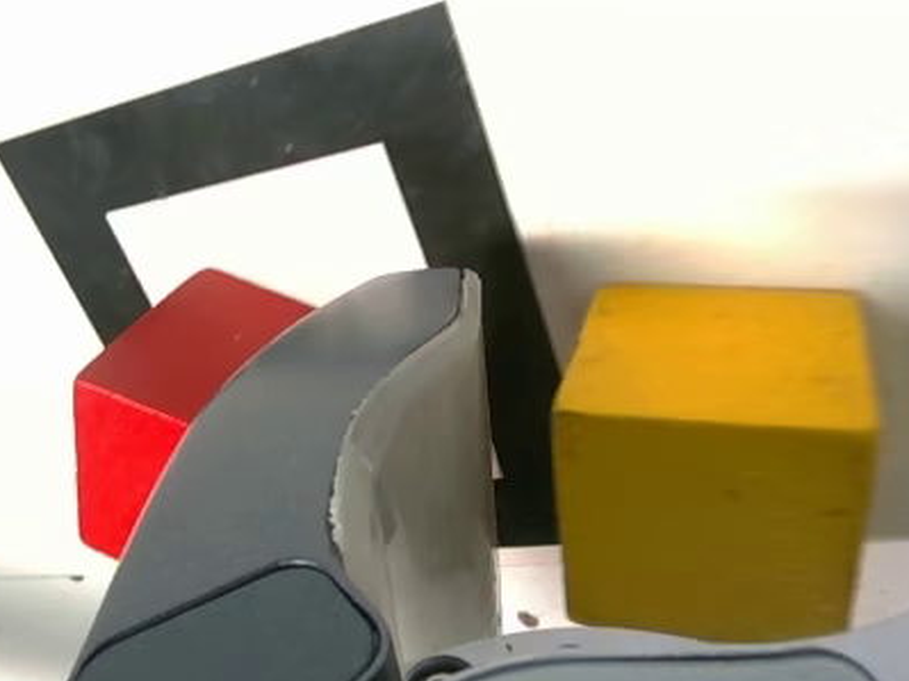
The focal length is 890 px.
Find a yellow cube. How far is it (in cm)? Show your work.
Location: (721, 458)
Edges: (555, 457), (876, 469)
Apparent size = √((876 - 555)² + (469 - 457)²) = 321 px
True size ≈ 3.9 cm
Depth = focal length × true size / apparent size = 890 × 3.9 / 321 = 10.8 cm
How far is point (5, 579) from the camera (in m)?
0.25
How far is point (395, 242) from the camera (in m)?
0.16
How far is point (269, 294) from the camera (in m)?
0.17
